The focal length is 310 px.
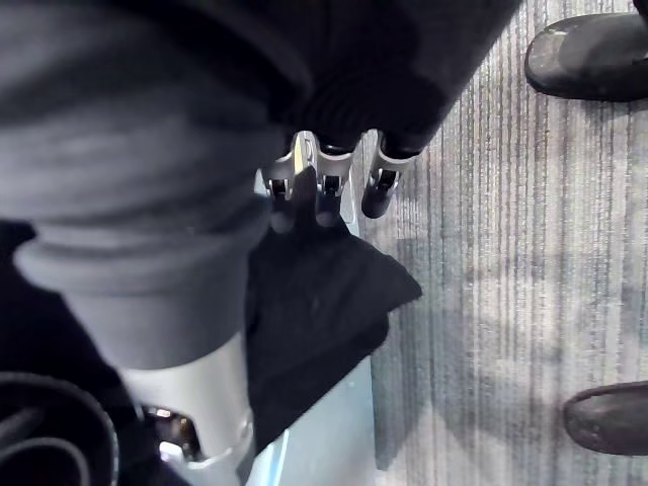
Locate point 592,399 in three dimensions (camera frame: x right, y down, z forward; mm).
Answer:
(274, 141, 294)

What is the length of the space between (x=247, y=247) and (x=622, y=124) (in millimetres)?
371

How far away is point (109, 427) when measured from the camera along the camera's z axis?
11.0 centimetres

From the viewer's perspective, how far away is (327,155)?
5.33 inches

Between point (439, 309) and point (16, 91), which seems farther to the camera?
point (439, 309)

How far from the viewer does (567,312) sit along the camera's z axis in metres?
0.301

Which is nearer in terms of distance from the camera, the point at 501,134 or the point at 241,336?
the point at 241,336

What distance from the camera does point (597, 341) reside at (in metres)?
0.289

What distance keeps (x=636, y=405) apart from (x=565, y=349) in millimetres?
68

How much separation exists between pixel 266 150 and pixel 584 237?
35.2 centimetres

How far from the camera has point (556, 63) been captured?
27.5 cm

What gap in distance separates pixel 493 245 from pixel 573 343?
12.1cm

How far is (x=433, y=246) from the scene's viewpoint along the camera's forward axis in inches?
14.58

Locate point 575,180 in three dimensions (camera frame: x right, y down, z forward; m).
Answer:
(0.247, -0.072, 0.286)

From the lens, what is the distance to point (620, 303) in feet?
0.907

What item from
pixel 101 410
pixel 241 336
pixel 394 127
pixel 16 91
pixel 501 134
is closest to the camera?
pixel 16 91

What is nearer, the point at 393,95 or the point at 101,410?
the point at 393,95

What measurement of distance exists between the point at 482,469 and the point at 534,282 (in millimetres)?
236

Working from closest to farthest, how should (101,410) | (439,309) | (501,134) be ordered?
(101,410), (501,134), (439,309)

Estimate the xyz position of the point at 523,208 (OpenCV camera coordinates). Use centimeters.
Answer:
(21.5, -5.0, 31.2)

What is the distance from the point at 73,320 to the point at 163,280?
0.118 m

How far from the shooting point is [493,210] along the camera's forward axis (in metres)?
0.328

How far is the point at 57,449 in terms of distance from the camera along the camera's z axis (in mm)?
98
